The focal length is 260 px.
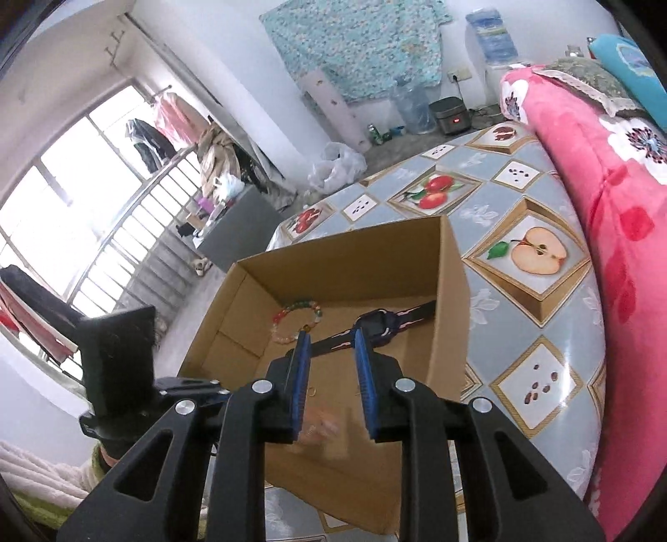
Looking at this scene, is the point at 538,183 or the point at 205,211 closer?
the point at 538,183

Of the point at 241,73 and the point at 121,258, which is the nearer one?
the point at 241,73

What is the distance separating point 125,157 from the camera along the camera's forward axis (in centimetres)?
180.2

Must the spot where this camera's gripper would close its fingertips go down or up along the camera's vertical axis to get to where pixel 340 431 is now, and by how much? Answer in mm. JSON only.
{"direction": "down", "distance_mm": 126}

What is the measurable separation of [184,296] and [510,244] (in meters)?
2.66

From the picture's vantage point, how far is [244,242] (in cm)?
160.7

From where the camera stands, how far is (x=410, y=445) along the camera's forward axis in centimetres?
5.4

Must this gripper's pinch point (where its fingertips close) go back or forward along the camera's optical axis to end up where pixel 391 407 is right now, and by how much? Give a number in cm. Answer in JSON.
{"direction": "back", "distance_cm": 5.8}

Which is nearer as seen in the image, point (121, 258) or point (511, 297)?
point (511, 297)

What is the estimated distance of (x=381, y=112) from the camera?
1729 mm

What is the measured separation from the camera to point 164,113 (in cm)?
169.8

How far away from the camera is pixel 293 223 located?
59.6cm

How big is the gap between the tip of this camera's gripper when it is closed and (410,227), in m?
0.13

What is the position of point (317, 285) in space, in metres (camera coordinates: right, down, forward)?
(-0.017, 0.014, 0.334)

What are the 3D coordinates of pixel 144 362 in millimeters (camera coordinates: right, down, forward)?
(-153, 72, 159)

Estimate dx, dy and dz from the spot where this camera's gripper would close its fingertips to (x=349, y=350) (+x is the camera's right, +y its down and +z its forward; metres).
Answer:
(0.021, 0.053, 0.162)

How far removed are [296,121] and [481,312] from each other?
1927 mm

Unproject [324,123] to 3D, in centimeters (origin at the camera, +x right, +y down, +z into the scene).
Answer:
(-5.2, -125.7, 186.6)

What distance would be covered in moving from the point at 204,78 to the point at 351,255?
6.367 ft

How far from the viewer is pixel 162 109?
1.67 m

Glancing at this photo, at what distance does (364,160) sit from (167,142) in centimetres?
168.6

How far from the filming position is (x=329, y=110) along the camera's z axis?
1.69 meters

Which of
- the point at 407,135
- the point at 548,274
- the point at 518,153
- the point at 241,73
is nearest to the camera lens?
the point at 548,274

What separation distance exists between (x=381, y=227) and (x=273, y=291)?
23.3 cm

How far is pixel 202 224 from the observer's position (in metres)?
1.59

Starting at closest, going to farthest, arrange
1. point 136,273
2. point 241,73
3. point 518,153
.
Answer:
point 518,153 → point 241,73 → point 136,273

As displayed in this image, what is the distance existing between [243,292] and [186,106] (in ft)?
8.29
